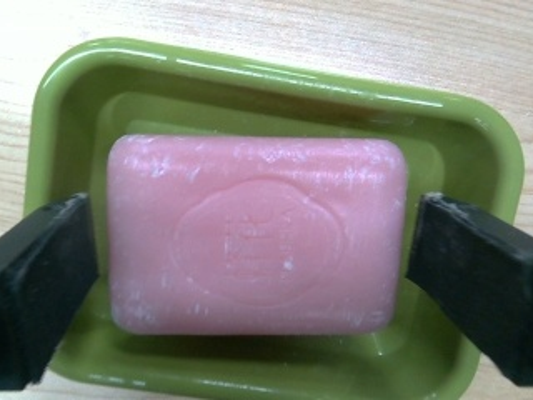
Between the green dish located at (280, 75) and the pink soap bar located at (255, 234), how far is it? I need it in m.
Looks like 0.040 meters.
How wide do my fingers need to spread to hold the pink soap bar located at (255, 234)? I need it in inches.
1.6 inches
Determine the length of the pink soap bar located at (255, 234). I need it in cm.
Looks like 6.0 centimeters.
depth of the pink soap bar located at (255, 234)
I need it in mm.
Approximately 73 millimeters.
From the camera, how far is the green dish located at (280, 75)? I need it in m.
0.087 meters or so.
